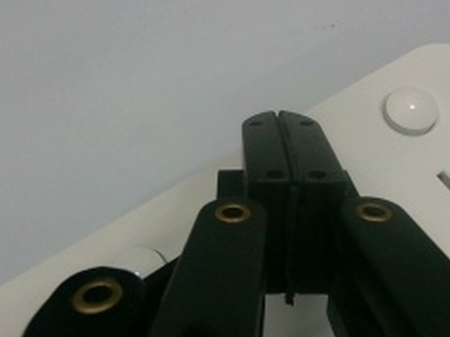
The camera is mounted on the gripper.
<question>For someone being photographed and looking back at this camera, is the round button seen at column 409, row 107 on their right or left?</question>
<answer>Left.</answer>
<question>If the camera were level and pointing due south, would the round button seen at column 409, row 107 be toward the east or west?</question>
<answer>West.</answer>
